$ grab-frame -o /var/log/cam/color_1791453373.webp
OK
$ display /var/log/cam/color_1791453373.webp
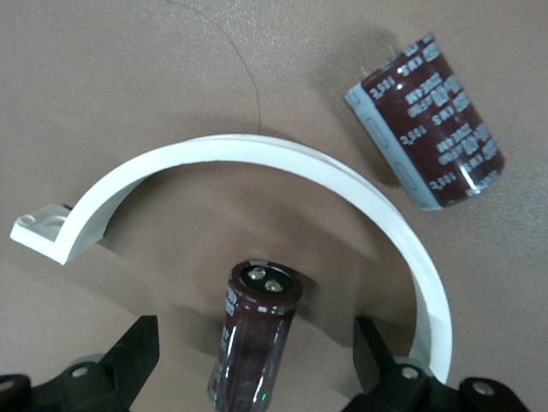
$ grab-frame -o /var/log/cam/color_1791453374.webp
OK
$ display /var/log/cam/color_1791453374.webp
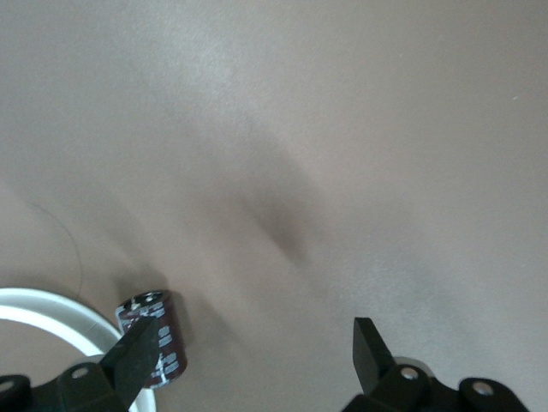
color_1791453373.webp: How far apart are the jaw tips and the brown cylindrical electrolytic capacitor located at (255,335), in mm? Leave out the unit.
42

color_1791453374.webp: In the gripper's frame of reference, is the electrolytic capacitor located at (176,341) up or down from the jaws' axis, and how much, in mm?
down: 13

